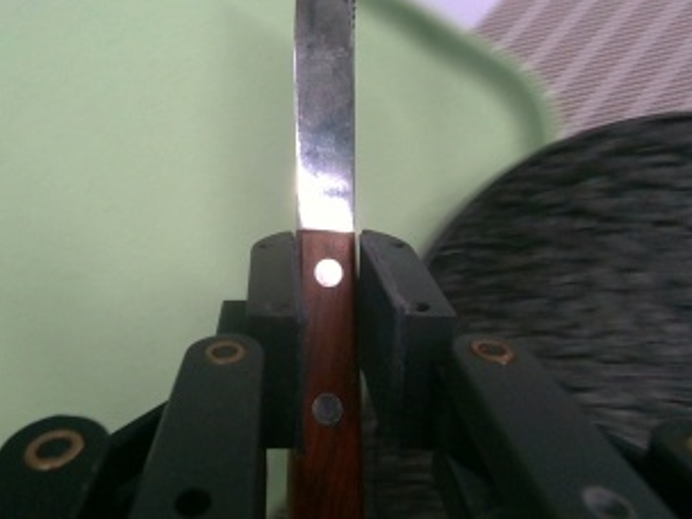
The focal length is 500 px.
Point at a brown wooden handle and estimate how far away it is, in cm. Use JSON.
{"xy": [326, 460], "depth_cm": 8.6}
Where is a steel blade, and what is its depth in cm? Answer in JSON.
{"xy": [317, 46], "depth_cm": 9.9}
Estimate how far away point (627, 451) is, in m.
0.062
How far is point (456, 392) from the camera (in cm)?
6.7
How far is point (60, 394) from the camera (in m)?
0.153
